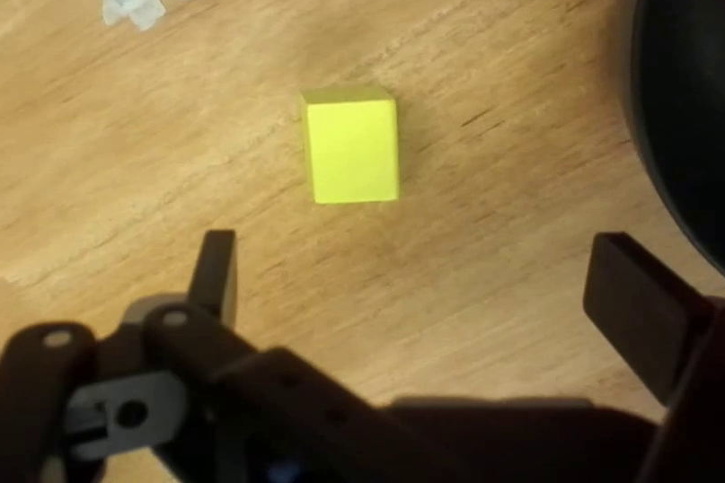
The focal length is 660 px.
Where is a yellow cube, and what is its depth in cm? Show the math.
Location: (352, 149)
Edges: (308, 147), (398, 142)
Size in the image = sqrt((398 - 308)^2 + (147 - 142)^2) = 90 px
Physical size: about 2.9 cm
Distance = focal length * physical size / size in the image = 660 * 2.9 / 90 = 21.3 cm
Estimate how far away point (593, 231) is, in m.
0.240
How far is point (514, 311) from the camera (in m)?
0.254
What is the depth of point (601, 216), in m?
0.238
